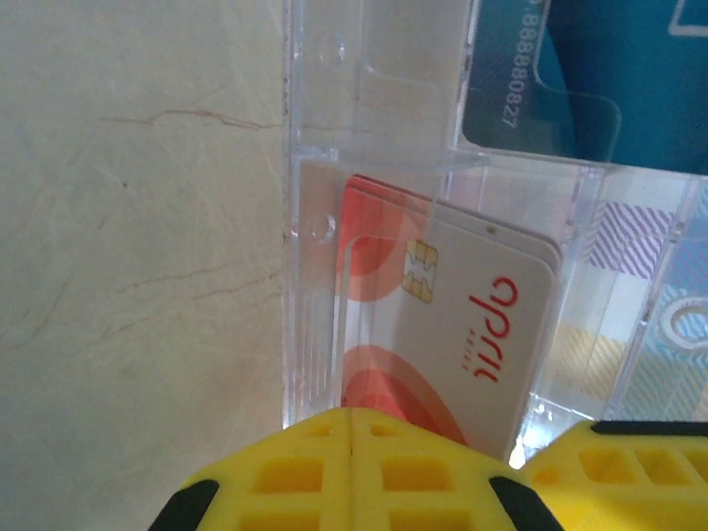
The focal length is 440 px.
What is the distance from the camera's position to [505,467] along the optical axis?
0.215 feet

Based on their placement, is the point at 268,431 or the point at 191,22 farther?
the point at 268,431

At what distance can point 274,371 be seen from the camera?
0.10m

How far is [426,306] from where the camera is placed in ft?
0.26

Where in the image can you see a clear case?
(376, 122)

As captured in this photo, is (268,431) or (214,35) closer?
(214,35)

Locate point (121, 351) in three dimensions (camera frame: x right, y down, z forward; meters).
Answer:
(-0.037, 0.014, 0.070)

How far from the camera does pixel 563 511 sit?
3.42 inches

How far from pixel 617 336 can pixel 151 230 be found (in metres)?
0.13

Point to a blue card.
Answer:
(597, 66)

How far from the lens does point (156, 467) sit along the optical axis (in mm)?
83

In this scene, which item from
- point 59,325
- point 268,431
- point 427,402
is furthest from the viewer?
point 268,431

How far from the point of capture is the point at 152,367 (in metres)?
0.08

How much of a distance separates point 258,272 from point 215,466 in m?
0.04

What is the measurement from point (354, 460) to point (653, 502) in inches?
2.43

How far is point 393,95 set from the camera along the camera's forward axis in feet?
0.28

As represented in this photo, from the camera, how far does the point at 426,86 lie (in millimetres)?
86

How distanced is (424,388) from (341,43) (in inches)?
2.62

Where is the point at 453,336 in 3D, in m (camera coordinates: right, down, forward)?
(0.018, 0.012, 0.076)
